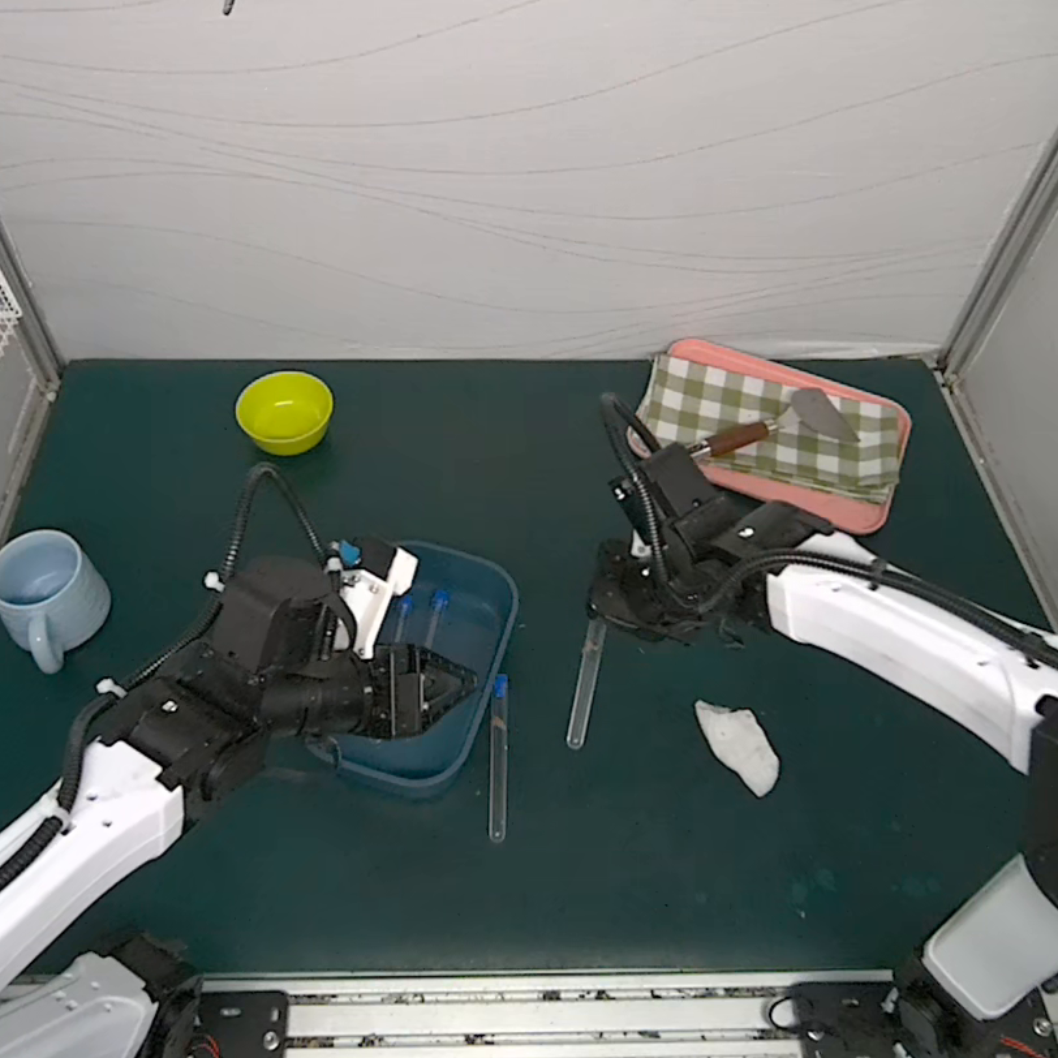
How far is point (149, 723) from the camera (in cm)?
57.1
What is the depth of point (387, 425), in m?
1.142
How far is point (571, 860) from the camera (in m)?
0.854
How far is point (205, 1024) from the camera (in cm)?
75.4
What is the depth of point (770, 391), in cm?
119.9
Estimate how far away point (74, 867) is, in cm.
49.2
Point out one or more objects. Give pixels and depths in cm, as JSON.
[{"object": "uncapped clear test tube", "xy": [500, 739], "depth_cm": 90.9}, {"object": "green checkered cloth", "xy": [706, 399], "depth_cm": 119.9}, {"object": "yellow-green plastic bowl", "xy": [283, 412], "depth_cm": 115.1}, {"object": "spatula with wooden handle", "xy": [814, 407], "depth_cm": 118.6}]
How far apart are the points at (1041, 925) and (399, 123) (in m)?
0.869
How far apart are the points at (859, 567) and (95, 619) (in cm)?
74.1
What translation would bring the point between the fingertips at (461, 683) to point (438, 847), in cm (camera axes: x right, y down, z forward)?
-2.2, 17.1, 9.4
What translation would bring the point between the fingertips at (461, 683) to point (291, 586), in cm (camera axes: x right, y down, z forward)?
-11.0, -9.8, -14.4
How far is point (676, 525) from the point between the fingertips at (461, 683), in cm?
22.1
